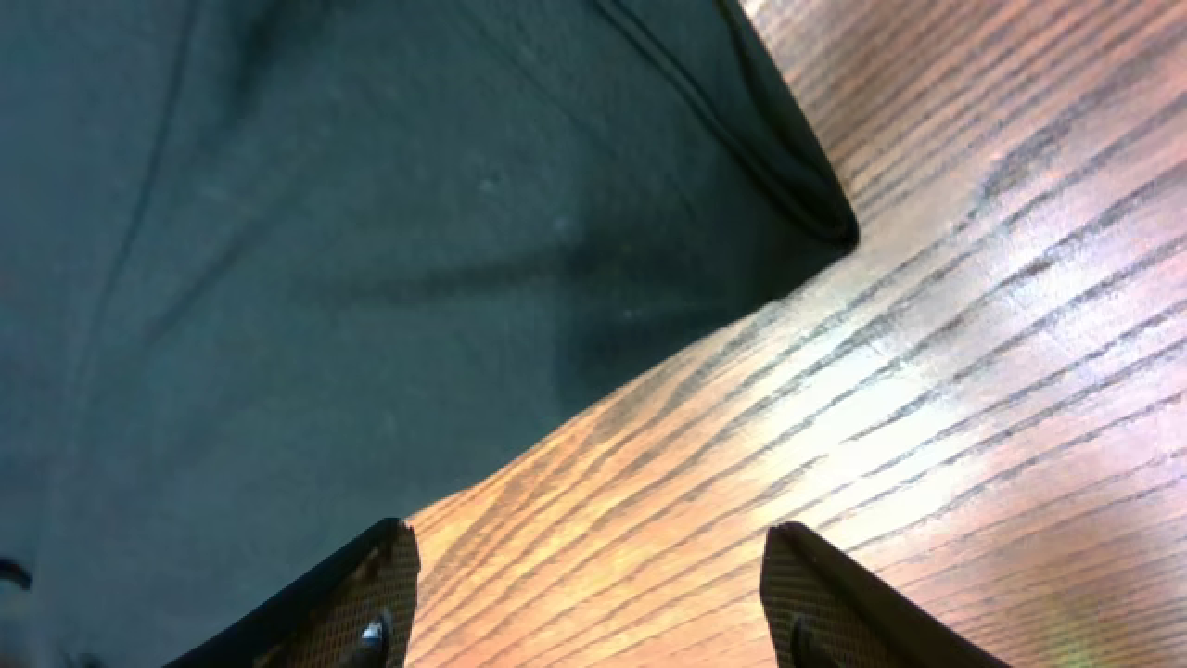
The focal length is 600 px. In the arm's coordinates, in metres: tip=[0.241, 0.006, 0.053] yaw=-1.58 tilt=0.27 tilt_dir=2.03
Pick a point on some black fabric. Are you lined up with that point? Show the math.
Black fabric: at (384, 214)
Going straight down, the gripper lands at: (649, 353)
Offset right in the image ≈ -0.064 m
Offset up in the image ≈ 0.028 m
Image right, in the arm's axes = (cos(yaw), sin(yaw)) = (cos(-1.58), sin(-1.58)) = (-0.009, -1.000)
Image up, in the arm's axes = (-sin(yaw), cos(yaw)) = (1.000, -0.009)
Move = offset right × image right + offset up × image up = -0.064 × (-0.009, -1.000) + 0.028 × (1.000, -0.009) = (0.029, 0.064) m
New position = tip + move = (0.241, 0.006) + (0.029, 0.064) = (0.270, 0.070) m
Length of the move = √(0.029² + 0.064²) = 0.070 m
Lined up (within 0.02 m)? 0.070 ≥ 0.02, so no
